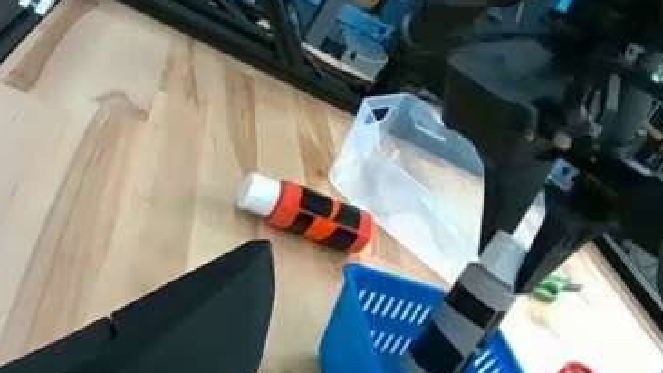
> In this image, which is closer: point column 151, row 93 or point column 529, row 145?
Point column 529, row 145
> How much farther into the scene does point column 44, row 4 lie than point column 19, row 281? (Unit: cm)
About 22.6 cm
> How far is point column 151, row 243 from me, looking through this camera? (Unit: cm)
About 36.4 cm
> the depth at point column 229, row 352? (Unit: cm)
About 9.0 cm
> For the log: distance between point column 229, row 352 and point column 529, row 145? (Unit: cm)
About 17.1 cm
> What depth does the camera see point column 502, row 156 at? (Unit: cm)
About 23.6 cm
